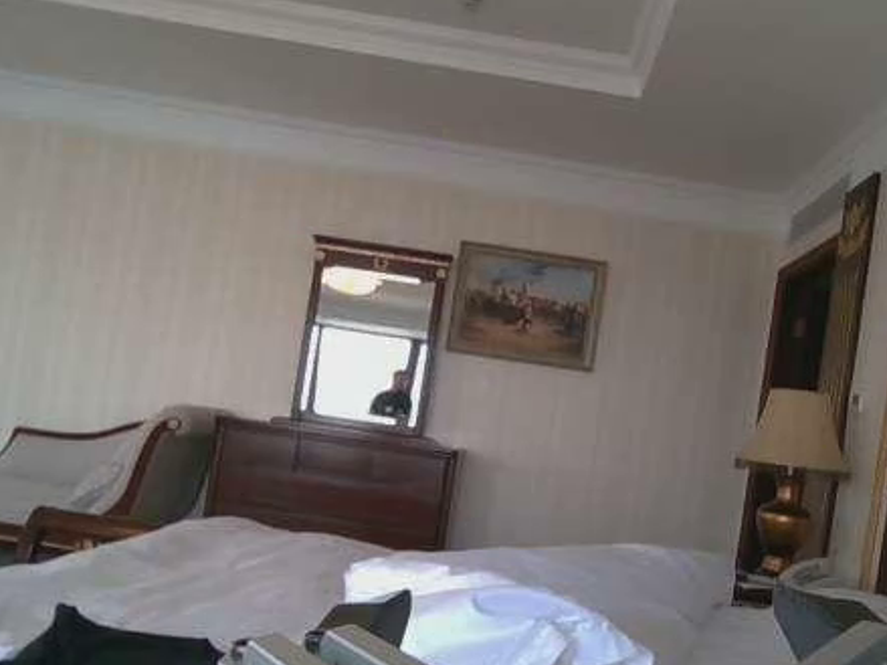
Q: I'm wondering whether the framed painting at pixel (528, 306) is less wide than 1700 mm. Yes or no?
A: yes
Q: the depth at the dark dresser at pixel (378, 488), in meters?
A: 3.708 m
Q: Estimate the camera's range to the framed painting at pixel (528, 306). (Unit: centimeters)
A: 420.0 cm
